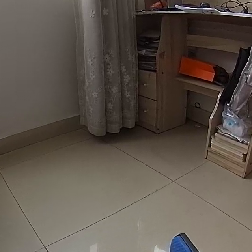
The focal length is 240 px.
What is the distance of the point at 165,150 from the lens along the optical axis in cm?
127.3

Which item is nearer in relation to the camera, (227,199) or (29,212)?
(29,212)

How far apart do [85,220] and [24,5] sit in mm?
1124

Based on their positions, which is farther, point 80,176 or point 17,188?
point 80,176

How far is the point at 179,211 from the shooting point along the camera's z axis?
84.0 centimetres

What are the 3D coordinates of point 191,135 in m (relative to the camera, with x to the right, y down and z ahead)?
(0.401, 0.044, 1.463)

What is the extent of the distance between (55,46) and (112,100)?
456 millimetres

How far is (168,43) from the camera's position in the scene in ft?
4.368

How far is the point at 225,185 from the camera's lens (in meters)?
0.987

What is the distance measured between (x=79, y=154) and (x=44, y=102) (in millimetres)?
392

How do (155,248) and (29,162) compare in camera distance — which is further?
(29,162)

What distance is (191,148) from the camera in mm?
1302

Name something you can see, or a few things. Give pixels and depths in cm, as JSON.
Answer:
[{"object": "tiled floor", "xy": [117, 190], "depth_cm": 95.2}]

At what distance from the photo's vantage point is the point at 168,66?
1377 millimetres

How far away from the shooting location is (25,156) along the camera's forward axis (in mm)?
1200

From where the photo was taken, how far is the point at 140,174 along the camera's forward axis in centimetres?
106.4

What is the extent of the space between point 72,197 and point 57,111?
0.670 meters

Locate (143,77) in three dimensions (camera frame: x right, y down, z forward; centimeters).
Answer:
(10.8, -28.3, 140.2)
